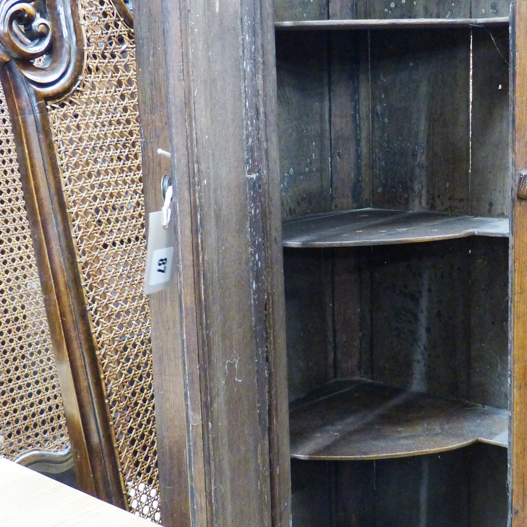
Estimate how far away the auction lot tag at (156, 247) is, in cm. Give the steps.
Edges: (161, 210), (155, 292)
Actual size ≈ 7.8 cm
Size in pixels = √((161 - 155)² + (292 - 210)²) = 82 px
Focal length ≈ 960 px
Depth = focal length · actual size / size in pixels = 960 · 7.8 / 82 = 91.3 cm
